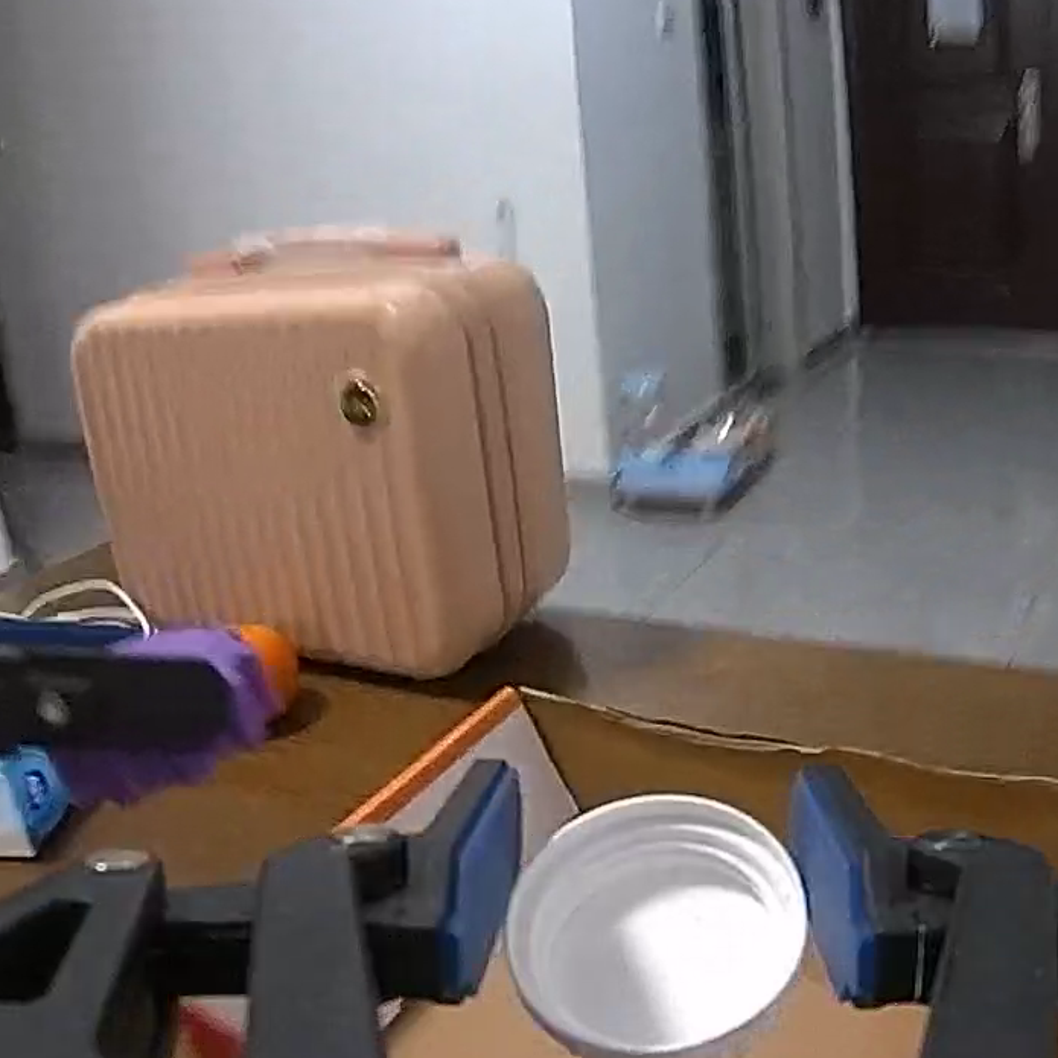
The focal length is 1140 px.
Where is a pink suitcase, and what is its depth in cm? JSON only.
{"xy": [320, 430], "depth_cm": 60.7}
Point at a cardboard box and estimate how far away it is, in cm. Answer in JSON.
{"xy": [574, 752], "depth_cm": 50.6}
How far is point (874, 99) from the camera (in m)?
4.522
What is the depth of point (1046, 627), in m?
2.285
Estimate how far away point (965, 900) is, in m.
0.086
